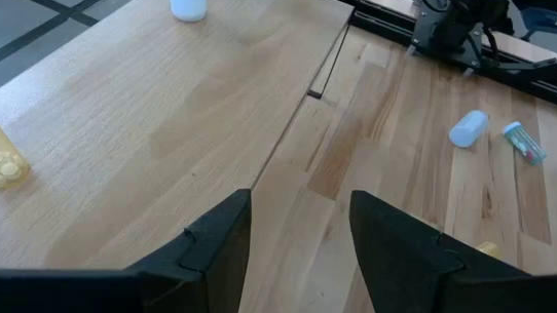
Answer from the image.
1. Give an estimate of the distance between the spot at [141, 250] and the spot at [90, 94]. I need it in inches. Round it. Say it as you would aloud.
five inches
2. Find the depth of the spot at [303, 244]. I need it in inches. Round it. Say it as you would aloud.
fourteen inches
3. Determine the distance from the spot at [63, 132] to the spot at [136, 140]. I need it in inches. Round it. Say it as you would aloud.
two inches
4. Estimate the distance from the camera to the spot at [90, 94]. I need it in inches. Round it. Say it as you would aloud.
ten inches
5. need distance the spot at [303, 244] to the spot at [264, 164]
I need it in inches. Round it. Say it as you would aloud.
six inches
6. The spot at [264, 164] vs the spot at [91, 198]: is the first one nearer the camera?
no
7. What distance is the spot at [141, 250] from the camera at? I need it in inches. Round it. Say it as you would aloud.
seven inches
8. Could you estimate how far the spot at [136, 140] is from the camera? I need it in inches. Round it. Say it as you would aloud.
nine inches
